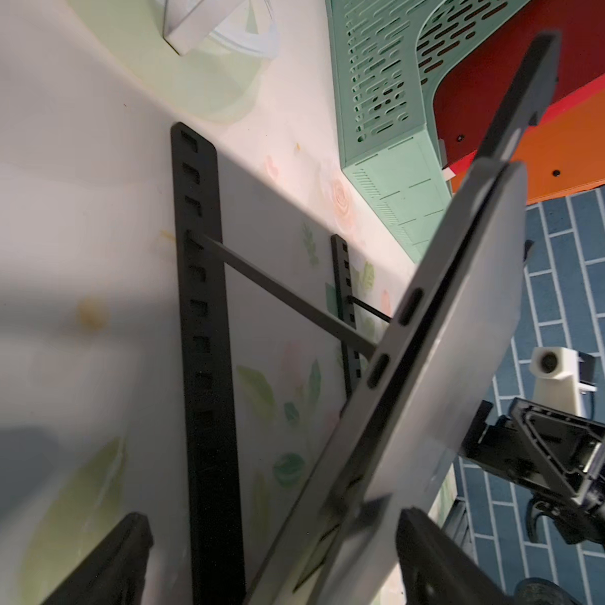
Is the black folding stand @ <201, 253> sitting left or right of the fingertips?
left
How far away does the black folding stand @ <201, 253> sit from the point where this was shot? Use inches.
7.1 inches
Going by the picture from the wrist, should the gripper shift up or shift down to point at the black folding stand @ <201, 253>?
up
